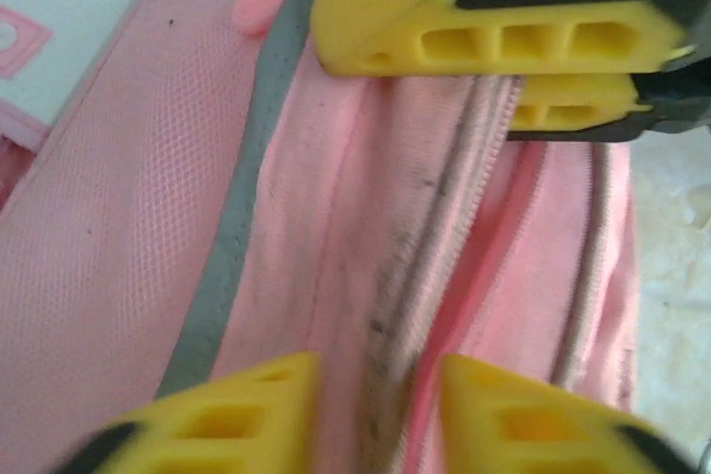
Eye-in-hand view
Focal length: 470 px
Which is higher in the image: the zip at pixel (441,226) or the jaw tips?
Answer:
the zip at pixel (441,226)
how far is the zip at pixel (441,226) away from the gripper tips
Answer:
about 0.03 metres
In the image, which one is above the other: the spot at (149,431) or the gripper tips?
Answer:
the gripper tips
